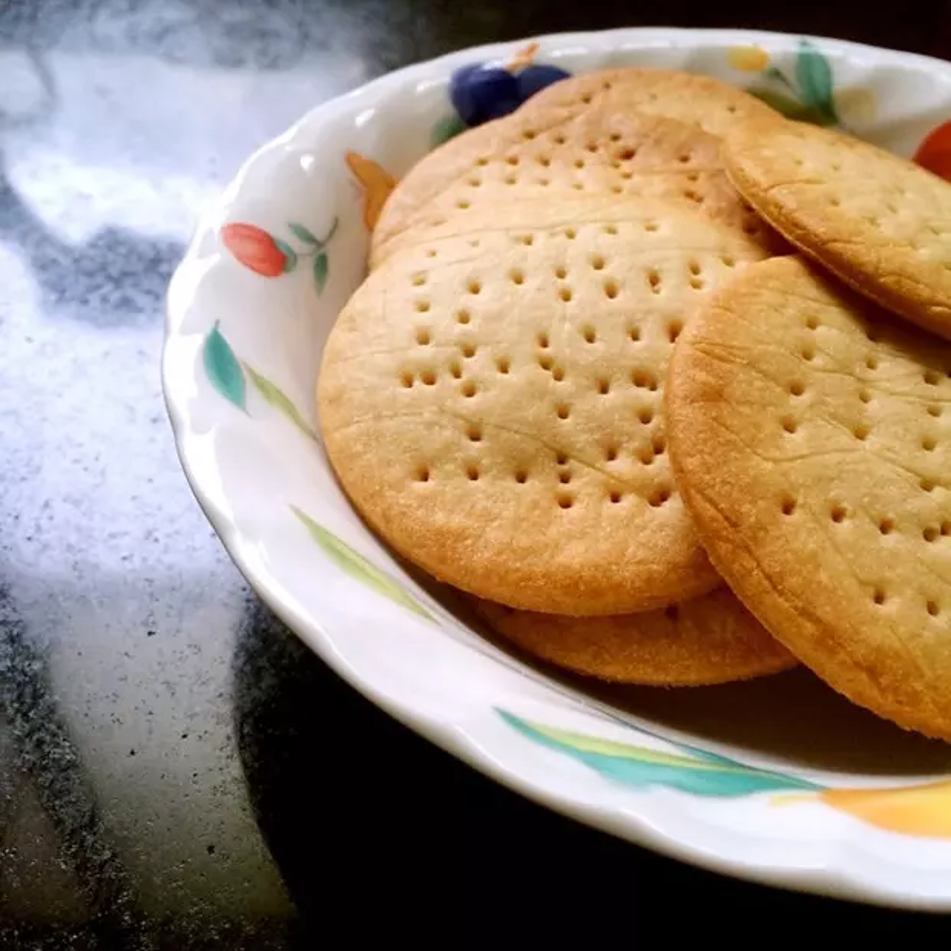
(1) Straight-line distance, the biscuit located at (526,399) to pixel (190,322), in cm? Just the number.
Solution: 5.3
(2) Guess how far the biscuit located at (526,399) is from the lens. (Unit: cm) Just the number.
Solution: 25.7
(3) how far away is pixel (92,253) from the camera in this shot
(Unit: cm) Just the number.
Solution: 34.6
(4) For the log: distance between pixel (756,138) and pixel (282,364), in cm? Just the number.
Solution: 8.8
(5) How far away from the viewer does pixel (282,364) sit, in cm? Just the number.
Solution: 26.7
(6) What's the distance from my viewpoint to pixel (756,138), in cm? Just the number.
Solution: 28.4
